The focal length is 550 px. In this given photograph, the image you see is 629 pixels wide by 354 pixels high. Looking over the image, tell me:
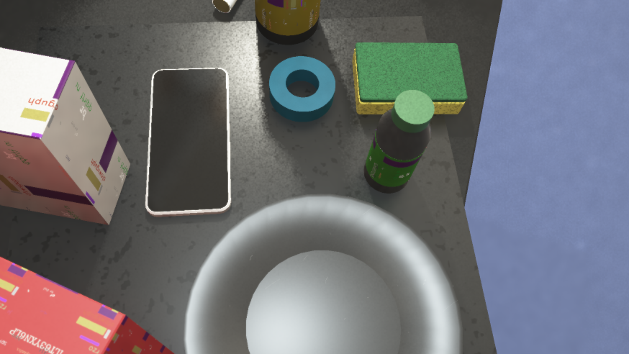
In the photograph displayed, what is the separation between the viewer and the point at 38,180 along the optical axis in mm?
403

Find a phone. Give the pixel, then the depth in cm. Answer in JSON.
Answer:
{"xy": [188, 143], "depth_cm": 50.3}

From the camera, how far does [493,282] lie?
4.389 ft

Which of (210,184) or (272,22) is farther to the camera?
(272,22)

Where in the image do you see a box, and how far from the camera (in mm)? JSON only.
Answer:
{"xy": [52, 140], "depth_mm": 351}

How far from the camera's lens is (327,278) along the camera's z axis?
462 millimetres

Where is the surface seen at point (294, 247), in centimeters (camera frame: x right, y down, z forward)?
(-1.7, 6.0, 47.0)

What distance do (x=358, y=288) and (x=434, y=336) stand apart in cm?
7.1

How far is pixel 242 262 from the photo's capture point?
0.456 m

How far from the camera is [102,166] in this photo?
0.437 meters

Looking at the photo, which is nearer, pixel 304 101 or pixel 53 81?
pixel 53 81

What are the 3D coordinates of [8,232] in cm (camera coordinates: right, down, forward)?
(-25.8, 4.7, 46.6)

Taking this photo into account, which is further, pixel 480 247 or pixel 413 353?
pixel 480 247

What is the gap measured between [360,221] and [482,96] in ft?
0.636

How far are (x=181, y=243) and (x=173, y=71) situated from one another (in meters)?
0.173

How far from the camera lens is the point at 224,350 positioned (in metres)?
0.427

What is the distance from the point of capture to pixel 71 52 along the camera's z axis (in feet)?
1.792

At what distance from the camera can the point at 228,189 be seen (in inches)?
19.15

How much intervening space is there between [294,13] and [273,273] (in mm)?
245

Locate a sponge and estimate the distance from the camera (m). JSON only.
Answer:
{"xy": [406, 72], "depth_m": 0.527}
